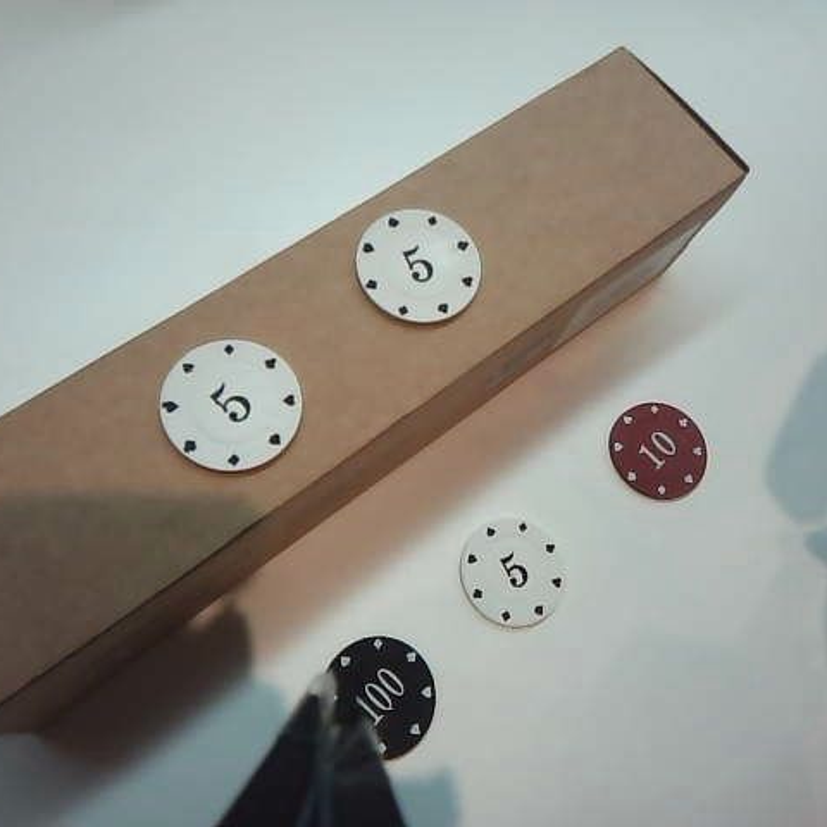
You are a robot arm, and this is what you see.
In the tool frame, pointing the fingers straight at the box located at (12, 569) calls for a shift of 0.090 m to the left and 0.051 m down.
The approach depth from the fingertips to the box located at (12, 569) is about 0.089 m.
